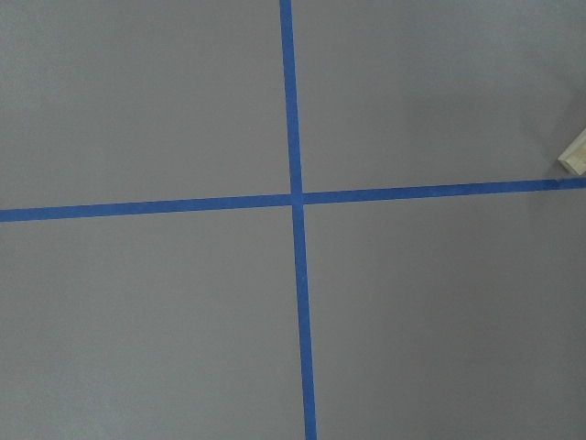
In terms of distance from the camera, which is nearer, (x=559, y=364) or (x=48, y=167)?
(x=48, y=167)

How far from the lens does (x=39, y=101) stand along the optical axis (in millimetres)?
350

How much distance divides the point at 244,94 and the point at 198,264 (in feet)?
0.489

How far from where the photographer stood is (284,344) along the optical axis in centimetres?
36.9

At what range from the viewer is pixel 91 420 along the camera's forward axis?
0.360 metres

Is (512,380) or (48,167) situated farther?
(512,380)

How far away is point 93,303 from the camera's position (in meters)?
0.357

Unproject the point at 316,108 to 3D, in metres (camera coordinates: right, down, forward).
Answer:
(0.020, -0.098, 0.365)

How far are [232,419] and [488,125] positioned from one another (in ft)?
1.117

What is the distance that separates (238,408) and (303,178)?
206 millimetres

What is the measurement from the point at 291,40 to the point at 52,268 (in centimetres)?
27.7

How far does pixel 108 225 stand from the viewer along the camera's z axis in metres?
0.356

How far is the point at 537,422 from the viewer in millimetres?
386

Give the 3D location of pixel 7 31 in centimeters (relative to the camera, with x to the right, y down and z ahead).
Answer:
(-23.5, -15.7, 34.7)

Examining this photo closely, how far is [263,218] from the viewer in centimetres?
36.5

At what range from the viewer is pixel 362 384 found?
375mm

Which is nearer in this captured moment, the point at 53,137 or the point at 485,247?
the point at 53,137

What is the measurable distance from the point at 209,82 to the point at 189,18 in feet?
0.179

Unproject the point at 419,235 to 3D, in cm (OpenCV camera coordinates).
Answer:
(11.1, 1.1, 37.5)

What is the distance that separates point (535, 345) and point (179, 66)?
15.64 inches

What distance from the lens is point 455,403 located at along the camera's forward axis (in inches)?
14.99
